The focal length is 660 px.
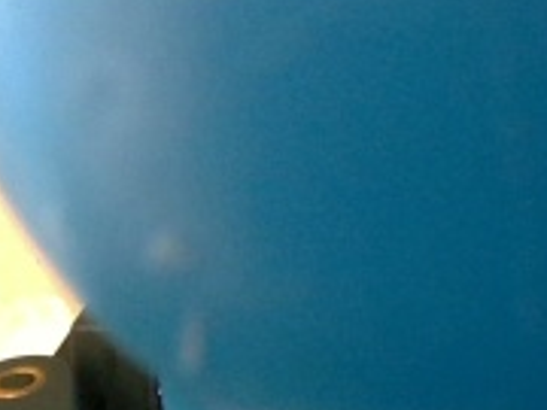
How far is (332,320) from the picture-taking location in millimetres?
54

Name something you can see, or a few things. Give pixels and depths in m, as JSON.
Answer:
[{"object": "bottle", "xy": [448, 135], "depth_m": 0.045}]

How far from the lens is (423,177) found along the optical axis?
0.046 metres

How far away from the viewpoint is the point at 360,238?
49mm

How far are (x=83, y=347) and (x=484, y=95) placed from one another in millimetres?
59

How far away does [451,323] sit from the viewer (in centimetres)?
5.2

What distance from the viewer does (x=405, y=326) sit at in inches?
2.08

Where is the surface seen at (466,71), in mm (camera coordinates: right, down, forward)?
(13, -9, 43)

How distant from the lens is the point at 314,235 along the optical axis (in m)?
0.050

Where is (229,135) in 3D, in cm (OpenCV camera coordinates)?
(-0.3, -0.5, 4.8)

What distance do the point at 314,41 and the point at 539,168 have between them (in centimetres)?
1.8

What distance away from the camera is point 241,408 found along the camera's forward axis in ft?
0.212

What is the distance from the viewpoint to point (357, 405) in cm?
5.9
